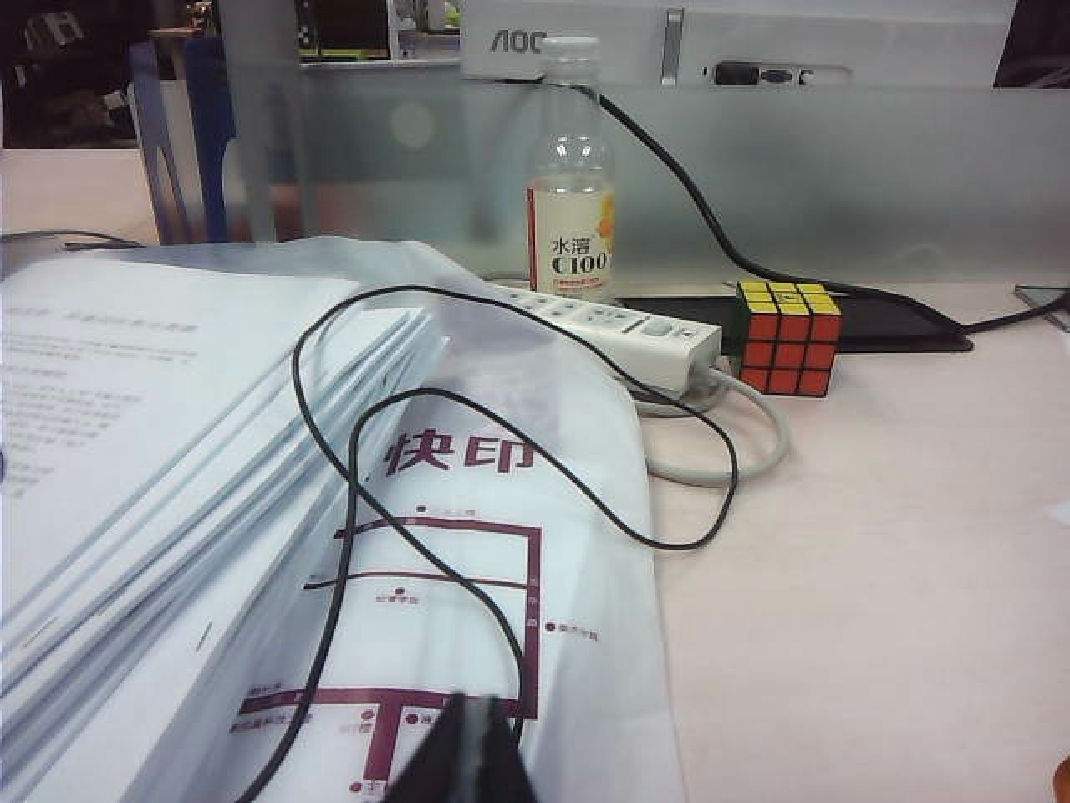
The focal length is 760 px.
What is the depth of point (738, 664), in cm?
30.2
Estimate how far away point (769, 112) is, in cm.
62.7
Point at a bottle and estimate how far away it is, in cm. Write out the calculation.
Pixel: (570, 163)
Opposite edges: (529, 169), (612, 169)
Size in the image = 612 − 529 = 83 px
Physical size ≈ 6.0 cm
Depth = focal length × physical size ÷ size in the image = 760 × 6.0 ÷ 83 = 54.9 cm
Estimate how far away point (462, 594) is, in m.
0.29
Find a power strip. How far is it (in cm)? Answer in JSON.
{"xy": [659, 350], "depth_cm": 45.9}
